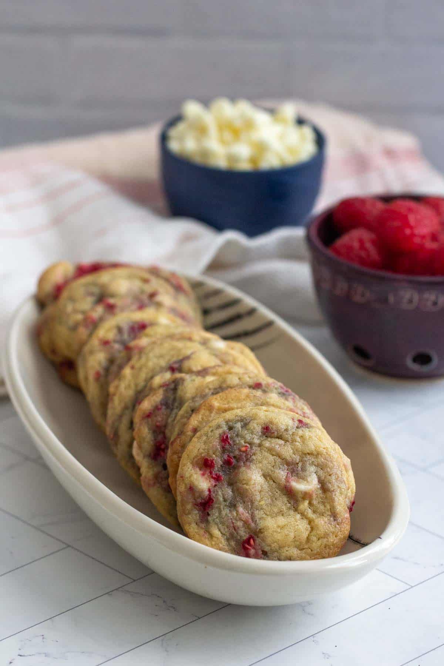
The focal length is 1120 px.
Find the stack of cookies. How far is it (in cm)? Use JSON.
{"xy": [194, 413], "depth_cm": 44.4}
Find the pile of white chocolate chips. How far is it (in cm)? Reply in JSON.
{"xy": [241, 136], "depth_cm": 67.3}
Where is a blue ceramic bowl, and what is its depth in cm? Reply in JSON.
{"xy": [241, 190], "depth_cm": 65.6}
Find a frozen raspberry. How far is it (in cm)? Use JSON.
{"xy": [359, 248], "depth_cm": 54.2}
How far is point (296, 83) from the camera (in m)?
0.87
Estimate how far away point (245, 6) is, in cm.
83.3
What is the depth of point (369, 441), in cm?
47.0
